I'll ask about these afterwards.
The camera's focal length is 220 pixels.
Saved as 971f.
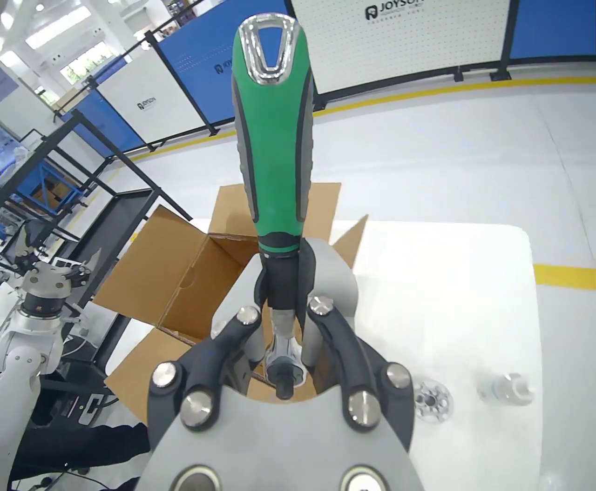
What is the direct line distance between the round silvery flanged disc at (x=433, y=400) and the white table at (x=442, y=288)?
~19.2 cm
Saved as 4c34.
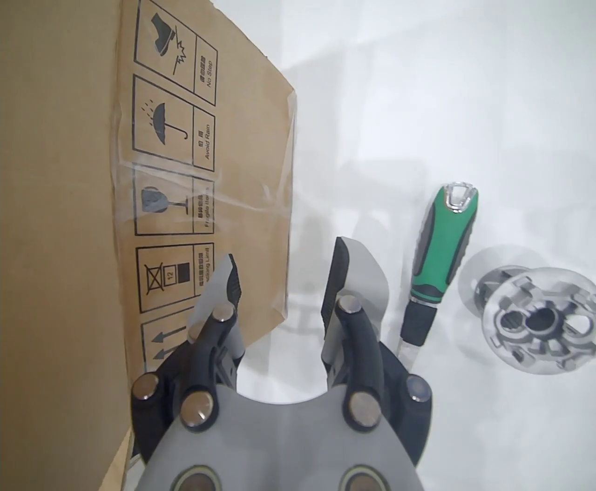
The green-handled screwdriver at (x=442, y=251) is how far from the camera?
~15.6 cm
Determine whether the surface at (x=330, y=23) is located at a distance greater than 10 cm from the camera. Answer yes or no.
yes
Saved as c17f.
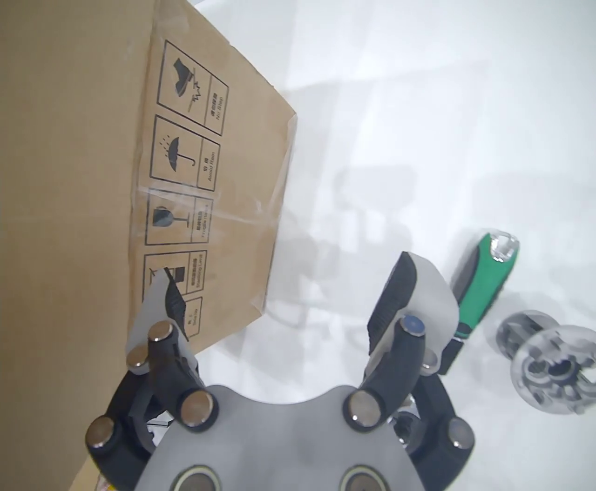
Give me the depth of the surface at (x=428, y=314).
~7.9 cm
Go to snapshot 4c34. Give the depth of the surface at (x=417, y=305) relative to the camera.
~17.4 cm
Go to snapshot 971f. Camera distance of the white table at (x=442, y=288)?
~42.4 cm
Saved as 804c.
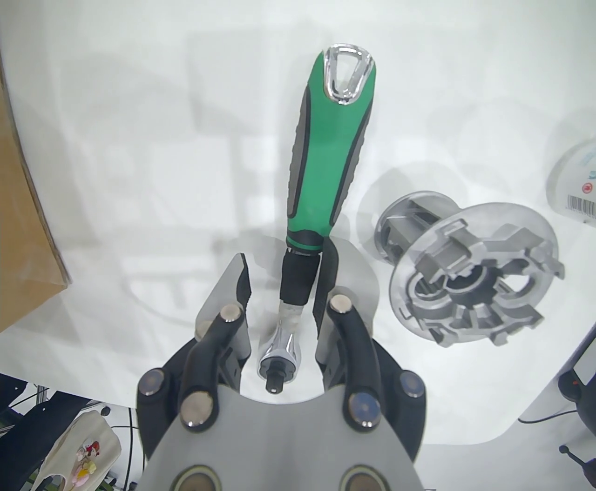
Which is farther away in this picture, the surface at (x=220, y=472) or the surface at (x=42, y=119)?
the surface at (x=42, y=119)
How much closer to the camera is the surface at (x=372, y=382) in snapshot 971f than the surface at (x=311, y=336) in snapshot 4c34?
18.2 cm
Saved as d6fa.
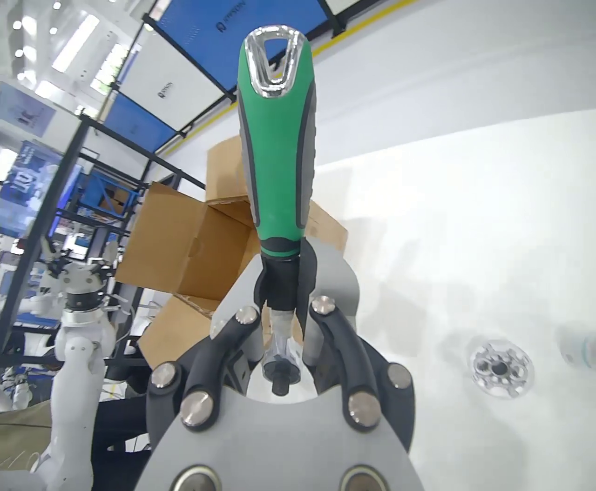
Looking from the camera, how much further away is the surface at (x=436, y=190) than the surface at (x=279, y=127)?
~27.6 cm
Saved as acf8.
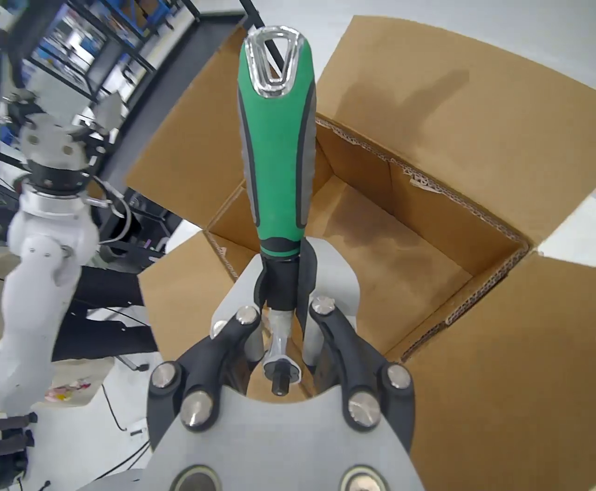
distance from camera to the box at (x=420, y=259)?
~33.6 cm
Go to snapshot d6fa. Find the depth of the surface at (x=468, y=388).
~27.4 cm
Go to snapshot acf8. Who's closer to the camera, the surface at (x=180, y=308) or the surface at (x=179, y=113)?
the surface at (x=179, y=113)
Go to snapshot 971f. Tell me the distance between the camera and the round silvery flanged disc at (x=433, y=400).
~34.9 cm
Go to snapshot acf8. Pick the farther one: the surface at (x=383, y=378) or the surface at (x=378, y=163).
the surface at (x=378, y=163)
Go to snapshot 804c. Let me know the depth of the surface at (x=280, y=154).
~11.9 cm
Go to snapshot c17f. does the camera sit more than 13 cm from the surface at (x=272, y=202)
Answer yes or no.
yes
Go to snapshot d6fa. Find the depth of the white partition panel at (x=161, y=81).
~254.4 cm
